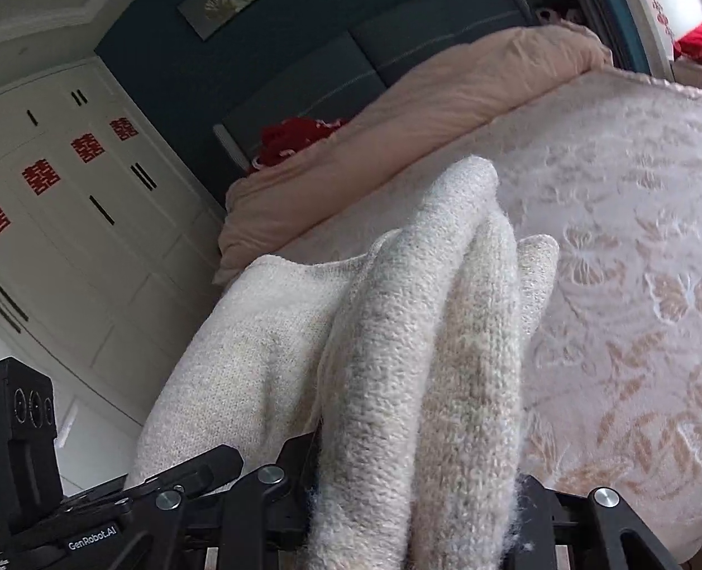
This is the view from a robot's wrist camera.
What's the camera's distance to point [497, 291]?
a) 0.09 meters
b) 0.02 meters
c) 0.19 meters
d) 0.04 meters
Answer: a) 0.09 meters
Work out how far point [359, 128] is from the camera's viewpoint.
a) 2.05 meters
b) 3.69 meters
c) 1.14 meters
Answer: c) 1.14 meters
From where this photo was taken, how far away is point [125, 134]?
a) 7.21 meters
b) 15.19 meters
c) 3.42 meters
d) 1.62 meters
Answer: d) 1.62 meters
